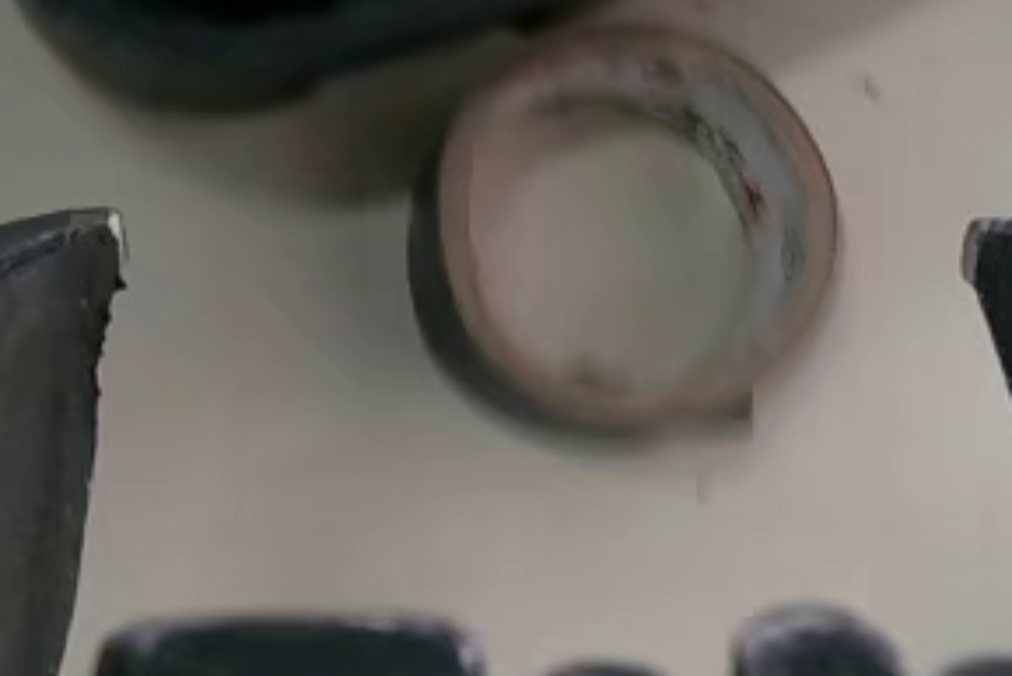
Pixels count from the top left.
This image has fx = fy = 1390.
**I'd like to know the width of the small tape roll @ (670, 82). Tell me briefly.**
For the small tape roll @ (670, 82), the width is 5.2 centimetres.

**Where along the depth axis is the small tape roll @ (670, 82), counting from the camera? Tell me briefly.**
The camera sees the small tape roll @ (670, 82) at a depth of 17.4 centimetres.

